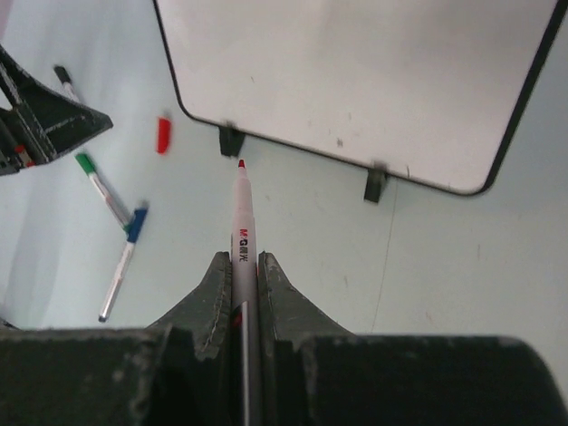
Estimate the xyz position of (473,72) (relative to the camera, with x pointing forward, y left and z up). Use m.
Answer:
(0.246, -0.114, 0.085)

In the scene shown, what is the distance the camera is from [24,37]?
23.09 inches

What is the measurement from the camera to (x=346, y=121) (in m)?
0.31

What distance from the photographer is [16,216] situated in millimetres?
532

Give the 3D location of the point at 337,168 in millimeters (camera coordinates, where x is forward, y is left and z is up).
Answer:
(363, -48, 41)

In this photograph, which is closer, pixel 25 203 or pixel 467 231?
pixel 467 231

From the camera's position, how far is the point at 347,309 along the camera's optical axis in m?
0.34

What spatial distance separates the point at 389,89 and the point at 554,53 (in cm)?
14.0

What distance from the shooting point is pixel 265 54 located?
1.020ft

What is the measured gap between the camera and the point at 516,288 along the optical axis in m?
0.30

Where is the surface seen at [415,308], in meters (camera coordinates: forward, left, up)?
(0.322, -0.105, -0.077)

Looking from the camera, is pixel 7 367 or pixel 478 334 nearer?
pixel 7 367

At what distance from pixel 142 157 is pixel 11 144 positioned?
16.0cm

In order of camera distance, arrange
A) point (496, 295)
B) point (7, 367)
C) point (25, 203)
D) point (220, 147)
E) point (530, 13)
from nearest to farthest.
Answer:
1. point (7, 367)
2. point (530, 13)
3. point (496, 295)
4. point (220, 147)
5. point (25, 203)

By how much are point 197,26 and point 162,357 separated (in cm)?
34.7

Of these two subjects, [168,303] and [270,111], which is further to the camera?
[168,303]

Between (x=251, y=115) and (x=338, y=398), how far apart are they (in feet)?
1.14

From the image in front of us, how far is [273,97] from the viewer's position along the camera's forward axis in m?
0.34

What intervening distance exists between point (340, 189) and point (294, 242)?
0.209ft

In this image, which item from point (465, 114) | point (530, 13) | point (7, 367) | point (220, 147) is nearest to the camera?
point (7, 367)

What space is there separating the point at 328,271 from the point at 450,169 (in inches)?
5.13

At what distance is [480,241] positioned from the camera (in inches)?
12.28

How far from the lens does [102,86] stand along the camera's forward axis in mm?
499
